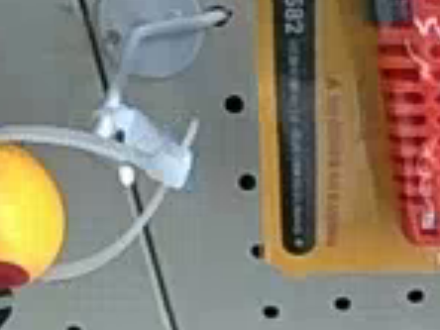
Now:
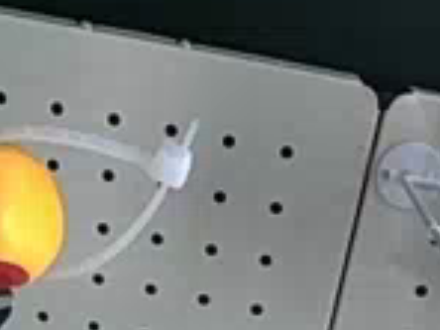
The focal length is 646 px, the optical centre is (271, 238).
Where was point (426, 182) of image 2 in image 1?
[174, 27]
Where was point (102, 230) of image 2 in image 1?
out of view
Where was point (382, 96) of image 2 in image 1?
out of view
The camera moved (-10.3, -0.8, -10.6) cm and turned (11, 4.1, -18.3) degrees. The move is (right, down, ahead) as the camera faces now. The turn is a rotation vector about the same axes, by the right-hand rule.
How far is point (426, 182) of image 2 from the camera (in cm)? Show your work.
In image 1: (174, 27)
Lens distortion: small
Without the rotation = (174, 27) rotated by (-11, -4.1, 18.3) degrees = (182, 129)
Disparity in x = 182 − 426 = -244 px
Pixels from centre = 182 − 271 = -89 px
Depth = (focal length × move right − pixels from centre × move ahead) / disparity = (646 × (-10.3) − (-89) × (-10.6)) / (-244) = (-6653.8 − 943.4) / (-244) = -7597.2 / (-244) = 31.1 cm
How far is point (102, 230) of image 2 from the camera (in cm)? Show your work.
In image 1: out of view, so can't triangulate
Estimated depth ≈ 34.2 cm
